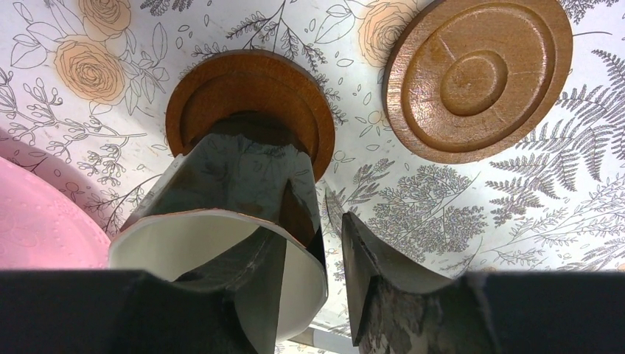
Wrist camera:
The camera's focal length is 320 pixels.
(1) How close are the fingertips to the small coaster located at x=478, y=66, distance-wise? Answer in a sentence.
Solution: The gap from the gripper tips to the small coaster located at x=478, y=66 is around 138 mm.
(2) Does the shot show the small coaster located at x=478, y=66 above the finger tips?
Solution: Yes.
